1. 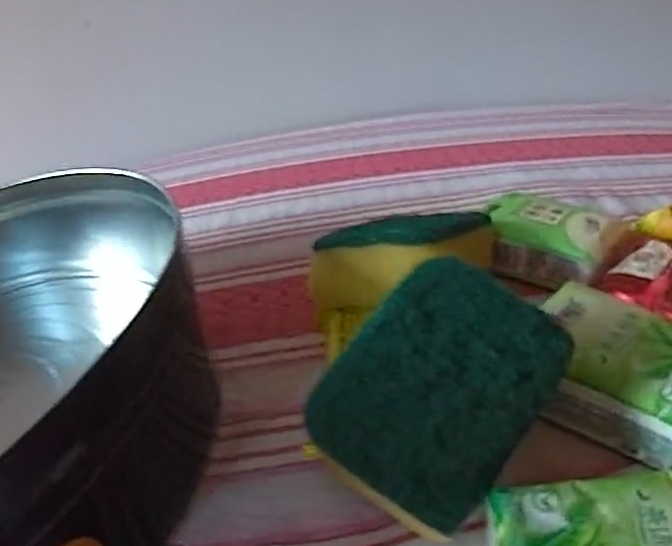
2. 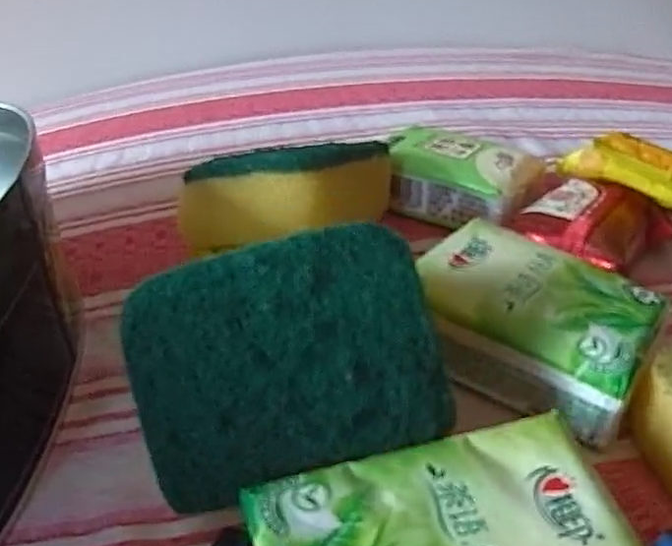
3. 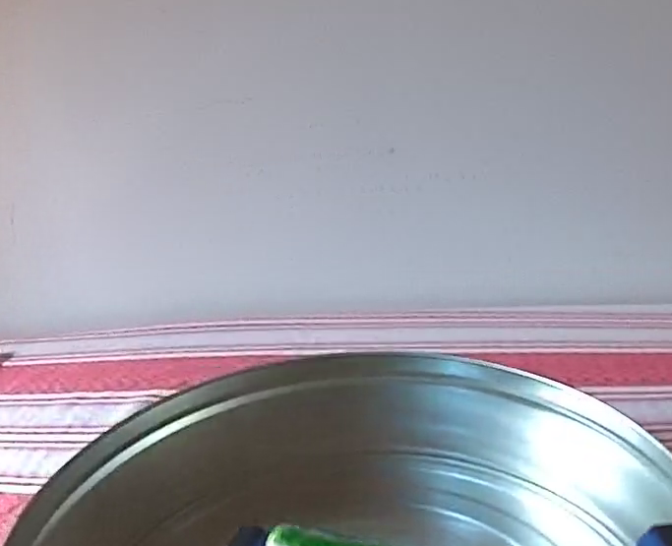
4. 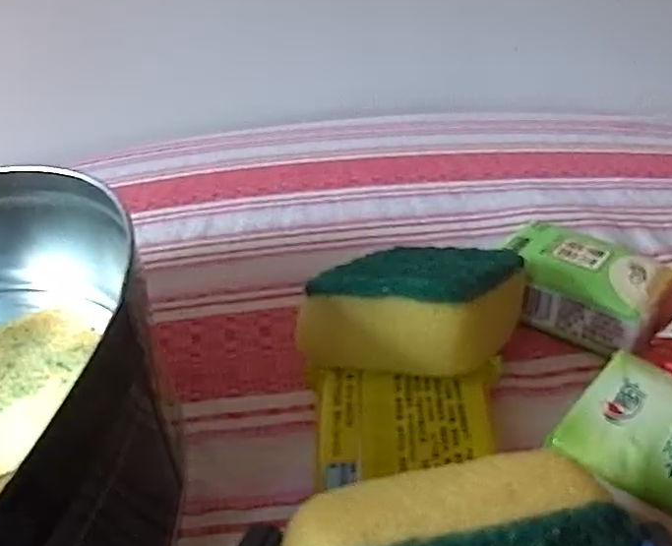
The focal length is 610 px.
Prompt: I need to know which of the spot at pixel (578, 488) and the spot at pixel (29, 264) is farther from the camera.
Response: spot at pixel (29, 264)

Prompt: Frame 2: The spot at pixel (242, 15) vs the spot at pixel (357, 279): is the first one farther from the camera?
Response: yes

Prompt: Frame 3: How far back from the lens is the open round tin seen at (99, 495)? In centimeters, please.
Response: 23.6

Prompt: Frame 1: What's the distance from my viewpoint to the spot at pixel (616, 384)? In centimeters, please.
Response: 16.3

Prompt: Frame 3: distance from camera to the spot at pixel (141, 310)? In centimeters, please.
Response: 53.4

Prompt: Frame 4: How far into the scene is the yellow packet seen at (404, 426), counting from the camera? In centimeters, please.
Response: 15.5

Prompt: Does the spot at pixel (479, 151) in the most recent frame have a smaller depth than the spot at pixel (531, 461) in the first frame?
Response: no

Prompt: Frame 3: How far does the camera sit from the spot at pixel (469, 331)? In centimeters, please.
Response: 45.7

